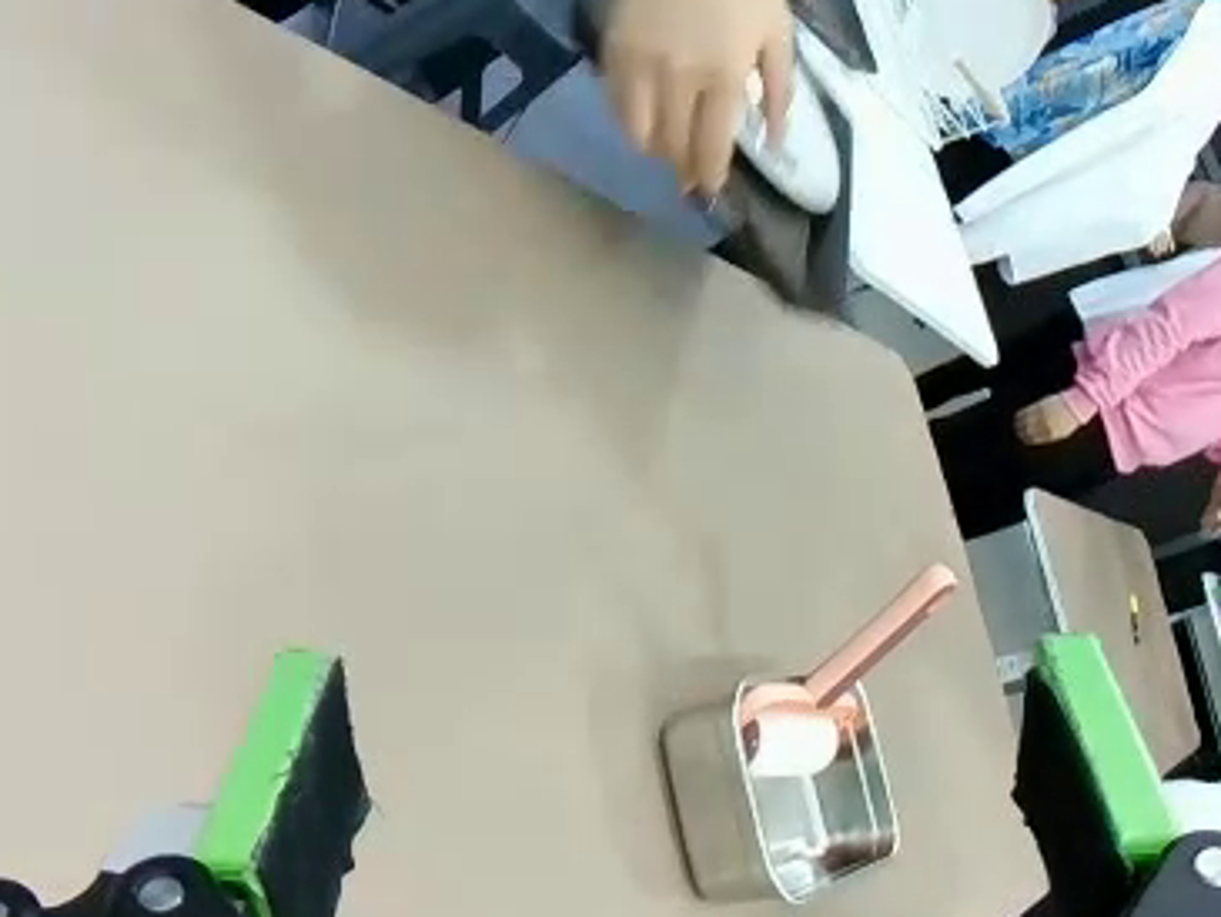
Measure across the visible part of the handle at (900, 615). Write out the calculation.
Actual span: about 10.8 cm
Opposite edges: (811, 698), (949, 571)
Span in pixels = sqrt((949 - 811)^2 + (698 - 571)^2) = 188 px
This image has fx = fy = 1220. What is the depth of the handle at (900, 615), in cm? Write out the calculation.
Distance from the camera = focal length * actual span / span in pixels = 1220 * 10.8 / 188 = 70.1 cm
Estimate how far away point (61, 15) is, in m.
0.46
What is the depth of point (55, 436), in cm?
39.5
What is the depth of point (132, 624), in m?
0.39
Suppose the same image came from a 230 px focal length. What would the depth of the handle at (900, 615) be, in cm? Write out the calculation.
Distance from the camera = focal length * actual span / span in pixels = 230 * 10.8 / 188 = 13.2 cm
